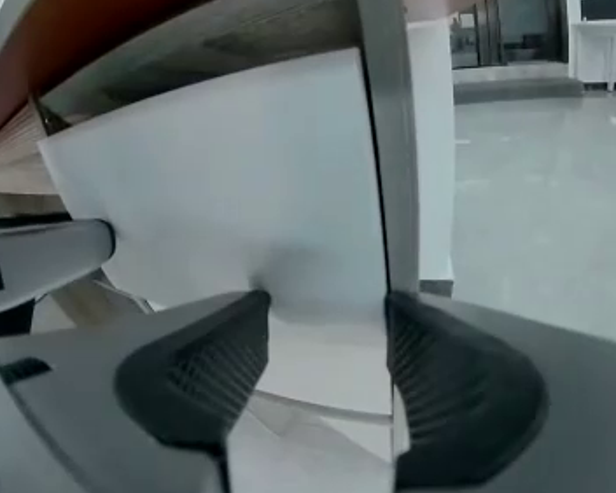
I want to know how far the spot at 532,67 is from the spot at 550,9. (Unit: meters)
Roughly 0.565m.
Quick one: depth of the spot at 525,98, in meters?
Roughly 1.454m.
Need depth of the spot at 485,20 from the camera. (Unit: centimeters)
Roughly 137.5cm.
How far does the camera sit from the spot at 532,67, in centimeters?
Roughly 145.6cm.
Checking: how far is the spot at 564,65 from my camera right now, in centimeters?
Roughly 134.4cm.
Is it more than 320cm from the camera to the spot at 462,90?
No.
